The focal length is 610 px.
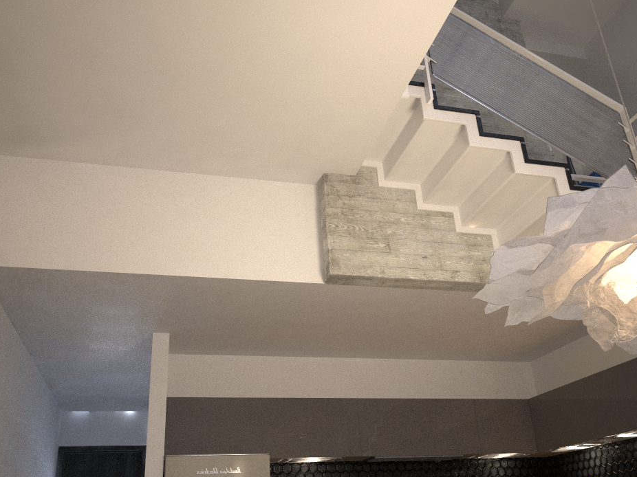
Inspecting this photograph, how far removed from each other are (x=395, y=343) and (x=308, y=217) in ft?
6.10

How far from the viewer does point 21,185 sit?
4089 millimetres

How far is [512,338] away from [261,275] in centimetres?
285

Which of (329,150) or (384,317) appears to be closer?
(329,150)

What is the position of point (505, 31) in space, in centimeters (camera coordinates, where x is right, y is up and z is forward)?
(175, 192, 583)

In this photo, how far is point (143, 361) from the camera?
5.87 m

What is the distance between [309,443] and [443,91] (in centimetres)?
327

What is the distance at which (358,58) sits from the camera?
3.53m

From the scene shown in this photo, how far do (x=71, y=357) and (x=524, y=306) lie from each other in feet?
15.5

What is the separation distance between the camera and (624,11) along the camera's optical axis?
5804mm

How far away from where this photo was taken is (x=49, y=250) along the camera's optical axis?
12.9 feet

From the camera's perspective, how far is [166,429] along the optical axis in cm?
505

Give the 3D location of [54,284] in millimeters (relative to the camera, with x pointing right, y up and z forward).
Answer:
(-1791, -311, 4103)

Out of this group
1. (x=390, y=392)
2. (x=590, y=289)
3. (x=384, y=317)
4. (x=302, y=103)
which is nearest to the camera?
(x=590, y=289)

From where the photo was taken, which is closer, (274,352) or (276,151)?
(276,151)

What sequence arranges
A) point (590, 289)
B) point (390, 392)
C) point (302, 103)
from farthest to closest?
point (390, 392) > point (302, 103) > point (590, 289)

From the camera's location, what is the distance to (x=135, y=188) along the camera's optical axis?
4.30 m

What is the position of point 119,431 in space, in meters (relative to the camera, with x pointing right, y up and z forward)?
(-2.61, -2.53, 7.81)

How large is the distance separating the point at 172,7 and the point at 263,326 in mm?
2768

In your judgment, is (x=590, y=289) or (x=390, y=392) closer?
(x=590, y=289)

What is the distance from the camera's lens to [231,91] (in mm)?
3711

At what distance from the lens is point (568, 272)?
1872 mm

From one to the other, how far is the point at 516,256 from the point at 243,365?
14.2 ft
